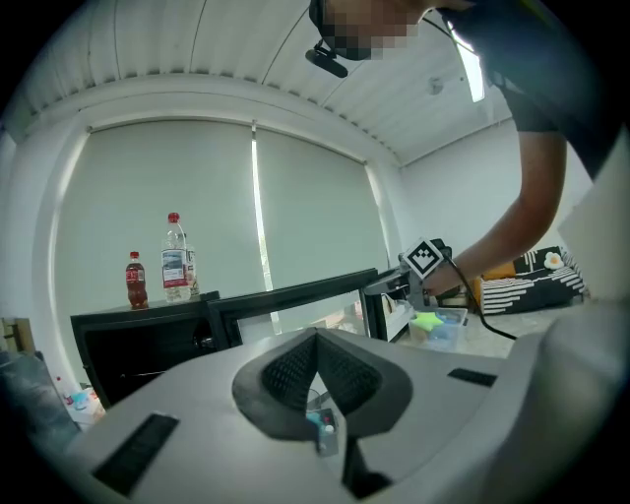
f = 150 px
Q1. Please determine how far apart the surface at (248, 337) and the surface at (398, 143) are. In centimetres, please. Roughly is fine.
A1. 323 cm

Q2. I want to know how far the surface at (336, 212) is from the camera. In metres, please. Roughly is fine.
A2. 1.57 m

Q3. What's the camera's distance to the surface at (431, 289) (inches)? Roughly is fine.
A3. 11 in

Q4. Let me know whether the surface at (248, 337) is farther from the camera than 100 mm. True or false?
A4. true

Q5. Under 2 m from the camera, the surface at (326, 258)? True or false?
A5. true

